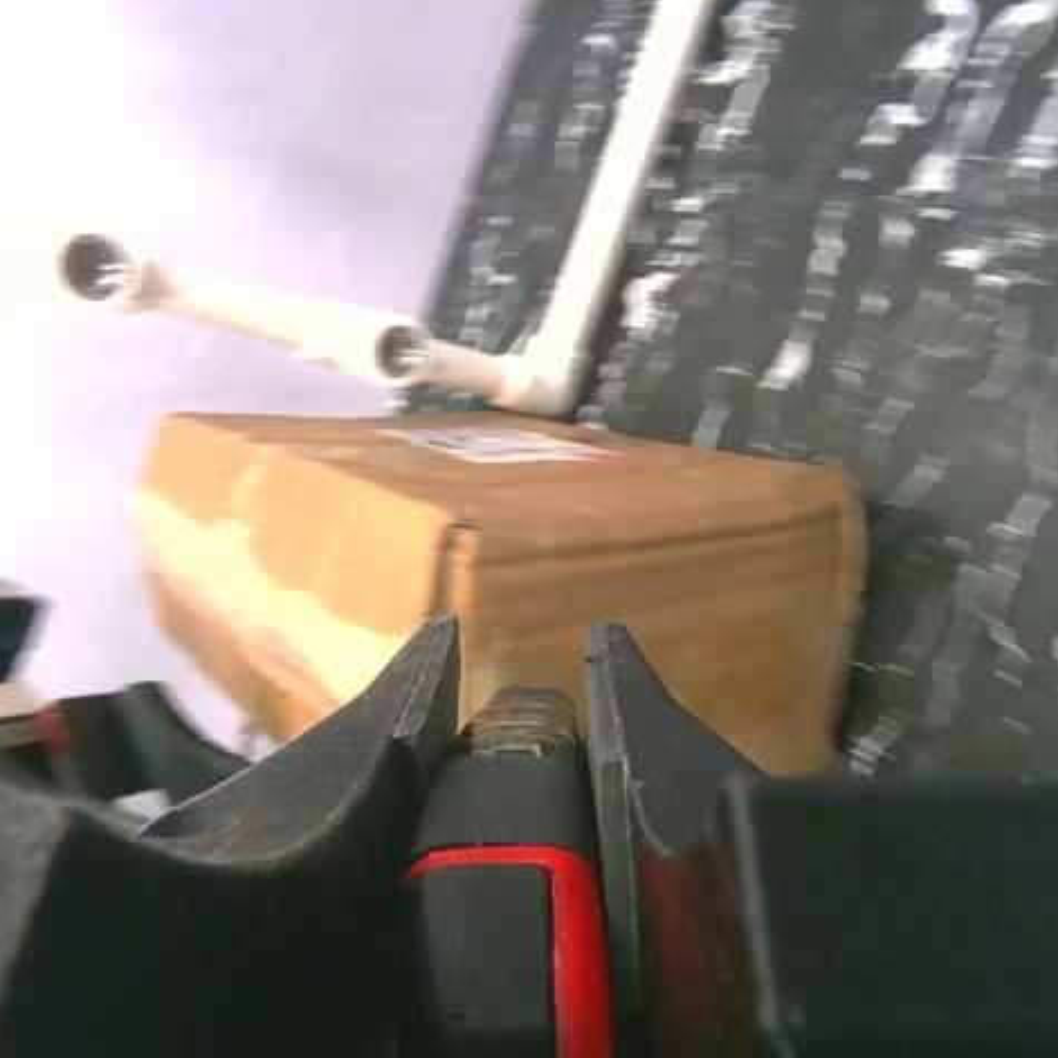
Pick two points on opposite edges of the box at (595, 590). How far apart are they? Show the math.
Actual size ≈ 32.9 cm
Edge pixels: (148, 561), (856, 608)
Size in pixels = √((856 − 148)² + (608 − 561)²) = 710 px
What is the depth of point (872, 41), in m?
0.485
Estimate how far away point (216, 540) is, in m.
0.411
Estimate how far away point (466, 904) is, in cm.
8.2
